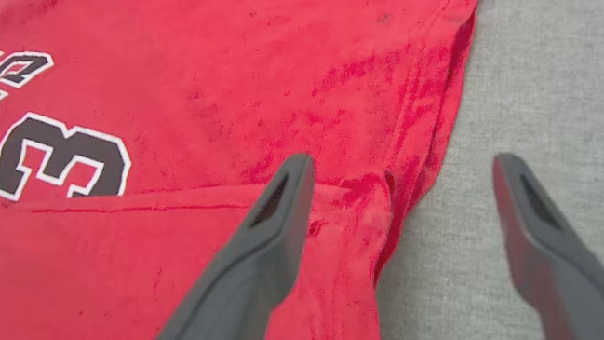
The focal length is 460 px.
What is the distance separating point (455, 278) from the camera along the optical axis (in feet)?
0.55

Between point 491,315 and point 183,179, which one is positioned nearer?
point 491,315

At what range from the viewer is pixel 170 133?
229 millimetres

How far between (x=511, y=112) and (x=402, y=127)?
1.91 inches

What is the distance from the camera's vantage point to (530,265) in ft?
0.25

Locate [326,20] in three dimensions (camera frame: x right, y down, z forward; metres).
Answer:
(0.012, -0.077, 0.230)

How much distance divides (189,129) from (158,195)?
3.3 cm

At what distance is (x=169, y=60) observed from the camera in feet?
0.82

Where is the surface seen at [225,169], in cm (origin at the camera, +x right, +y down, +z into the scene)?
(-3.3, -0.1, 21.2)

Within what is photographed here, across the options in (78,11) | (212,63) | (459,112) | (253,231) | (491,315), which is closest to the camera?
(253,231)

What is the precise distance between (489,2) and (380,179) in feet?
0.37

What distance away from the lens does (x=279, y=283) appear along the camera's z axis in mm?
86

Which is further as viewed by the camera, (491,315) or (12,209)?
(12,209)

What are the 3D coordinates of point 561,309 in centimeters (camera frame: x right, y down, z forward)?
(4.0, 2.2, 6.4)

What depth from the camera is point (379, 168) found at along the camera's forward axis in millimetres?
182

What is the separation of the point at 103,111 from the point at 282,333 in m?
0.15

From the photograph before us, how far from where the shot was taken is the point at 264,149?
20.9cm

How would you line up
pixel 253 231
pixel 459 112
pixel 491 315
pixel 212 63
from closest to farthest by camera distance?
pixel 253 231 < pixel 491 315 < pixel 459 112 < pixel 212 63

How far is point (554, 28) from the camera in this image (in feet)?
0.63

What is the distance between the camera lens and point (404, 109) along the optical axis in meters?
0.19

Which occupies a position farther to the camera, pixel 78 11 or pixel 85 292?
pixel 78 11

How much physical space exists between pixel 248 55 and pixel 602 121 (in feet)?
0.56

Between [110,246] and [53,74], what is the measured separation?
11.8cm
